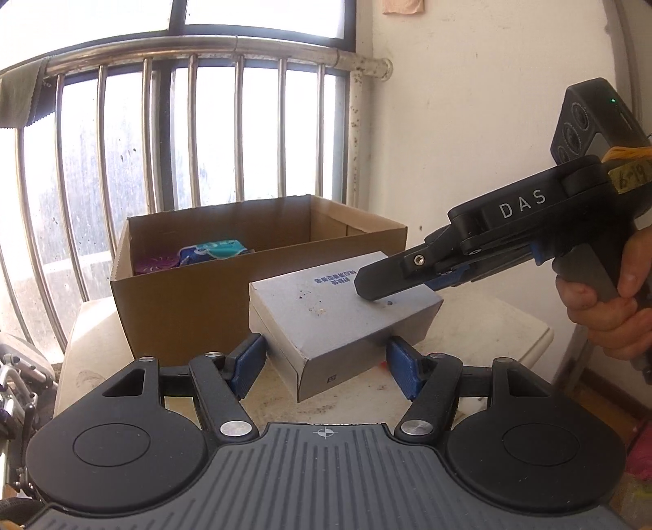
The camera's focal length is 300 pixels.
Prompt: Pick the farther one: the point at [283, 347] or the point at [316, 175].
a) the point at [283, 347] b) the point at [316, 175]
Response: b

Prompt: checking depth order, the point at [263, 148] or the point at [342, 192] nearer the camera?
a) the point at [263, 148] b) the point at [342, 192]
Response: a

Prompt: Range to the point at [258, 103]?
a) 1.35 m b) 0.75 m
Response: b

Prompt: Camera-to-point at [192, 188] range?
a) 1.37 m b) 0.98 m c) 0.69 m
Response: c

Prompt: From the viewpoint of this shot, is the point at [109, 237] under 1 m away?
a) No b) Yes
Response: b

